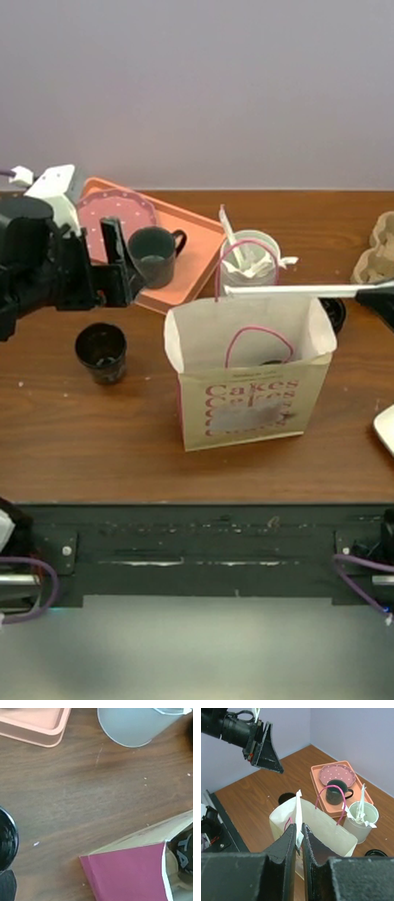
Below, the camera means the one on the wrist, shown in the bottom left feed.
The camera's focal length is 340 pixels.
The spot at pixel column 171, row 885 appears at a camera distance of 48.6 cm.
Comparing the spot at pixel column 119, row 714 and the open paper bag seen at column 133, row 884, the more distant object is the spot at pixel column 119, row 714.
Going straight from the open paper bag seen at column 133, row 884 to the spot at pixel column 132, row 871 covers 1.7 cm.
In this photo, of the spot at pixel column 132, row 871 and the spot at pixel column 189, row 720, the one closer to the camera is the spot at pixel column 132, row 871.
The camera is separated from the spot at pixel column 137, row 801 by 52.6 cm.
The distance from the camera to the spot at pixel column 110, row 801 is 51.4 cm.
